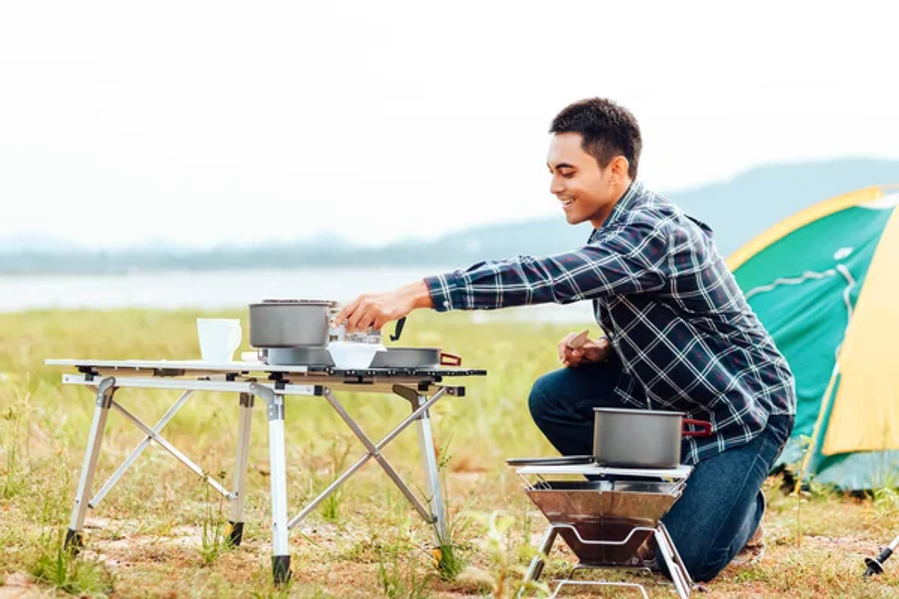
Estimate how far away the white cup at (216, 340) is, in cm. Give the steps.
Edge pixels: (197, 336), (241, 336)
True size ≈ 13.1 cm
Size in pixels = 241 - 197 = 44 px
Focal length ≈ 1300 px
Distance from the camera = focal length × true size / size in pixels = 1300 × 13.1 / 44 = 387.0 cm
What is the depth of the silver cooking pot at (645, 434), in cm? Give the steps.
Edge pixels: (593, 429), (711, 434)
True size ≈ 31.9 cm
Size in pixels = √((711 - 593)² + (434 - 429)²) = 118 px
Distance from the camera = focal length × true size / size in pixels = 1300 × 31.9 / 118 = 351.4 cm
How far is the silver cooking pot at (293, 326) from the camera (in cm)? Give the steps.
Edge pixels: (249, 312), (338, 309)
True size ≈ 24.3 cm
Size in pixels = √((338 - 249)² + (312 - 309)²) = 89 px
Distance from the camera = focal length × true size / size in pixels = 1300 × 24.3 / 89 = 354.9 cm
